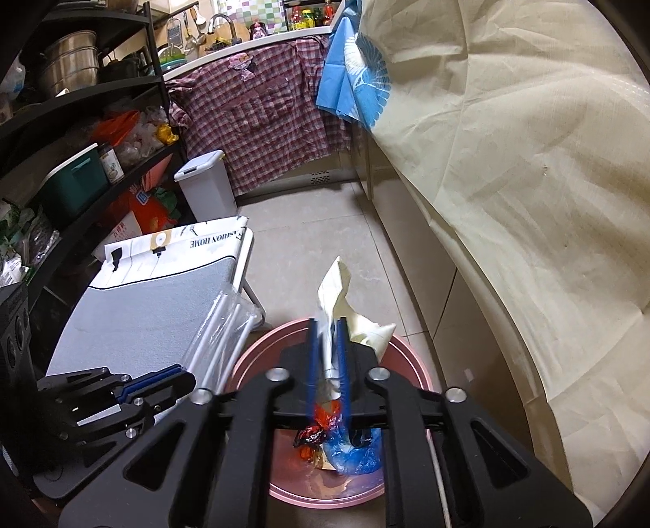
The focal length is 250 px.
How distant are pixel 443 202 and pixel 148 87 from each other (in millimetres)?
1336

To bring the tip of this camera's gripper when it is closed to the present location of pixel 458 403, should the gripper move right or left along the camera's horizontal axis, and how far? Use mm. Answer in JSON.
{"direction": "right", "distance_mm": 40}

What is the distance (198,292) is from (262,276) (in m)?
0.495

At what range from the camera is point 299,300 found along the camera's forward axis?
0.738m

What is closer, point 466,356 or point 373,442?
point 466,356

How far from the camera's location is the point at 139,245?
46.1 cm

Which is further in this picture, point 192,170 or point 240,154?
point 240,154

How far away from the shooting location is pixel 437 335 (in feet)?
1.418

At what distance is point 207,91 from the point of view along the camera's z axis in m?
0.829

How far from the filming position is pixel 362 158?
0.880 m

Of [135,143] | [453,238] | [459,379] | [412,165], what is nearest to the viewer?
[453,238]

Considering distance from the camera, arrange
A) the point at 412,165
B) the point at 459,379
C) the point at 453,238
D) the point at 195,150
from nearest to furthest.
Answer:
the point at 453,238
the point at 412,165
the point at 459,379
the point at 195,150

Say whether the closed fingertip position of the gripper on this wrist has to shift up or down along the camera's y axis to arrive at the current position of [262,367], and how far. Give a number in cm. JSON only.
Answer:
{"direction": "down", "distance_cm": 10.4}

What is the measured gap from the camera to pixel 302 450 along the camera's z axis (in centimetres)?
36.6

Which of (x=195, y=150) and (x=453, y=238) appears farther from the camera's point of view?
(x=195, y=150)

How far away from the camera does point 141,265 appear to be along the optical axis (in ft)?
1.452

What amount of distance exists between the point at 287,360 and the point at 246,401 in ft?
0.094

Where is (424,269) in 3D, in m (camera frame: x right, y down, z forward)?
(0.196, 0.005, 0.463)

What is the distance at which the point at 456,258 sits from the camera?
0.197 metres

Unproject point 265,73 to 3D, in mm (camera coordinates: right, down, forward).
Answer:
(-258, -838, 822)

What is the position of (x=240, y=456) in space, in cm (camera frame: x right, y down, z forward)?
(-2.0, 4.5, 4.4)

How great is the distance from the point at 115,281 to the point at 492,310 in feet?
2.157

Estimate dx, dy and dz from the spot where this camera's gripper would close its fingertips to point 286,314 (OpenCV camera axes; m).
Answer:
(-0.112, 0.102, 0.581)

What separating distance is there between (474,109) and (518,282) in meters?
0.134

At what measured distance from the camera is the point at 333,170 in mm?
1237

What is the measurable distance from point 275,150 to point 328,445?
1.148m

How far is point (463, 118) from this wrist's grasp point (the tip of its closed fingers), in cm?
19.7
